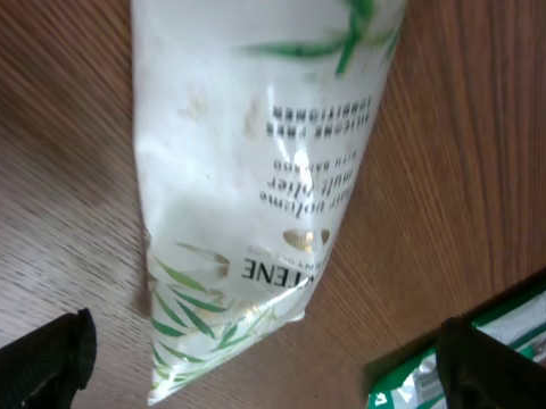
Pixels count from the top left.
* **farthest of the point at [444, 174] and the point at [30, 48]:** point at [444, 174]
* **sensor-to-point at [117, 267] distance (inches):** 4.8
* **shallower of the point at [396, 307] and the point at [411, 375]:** point at [396, 307]
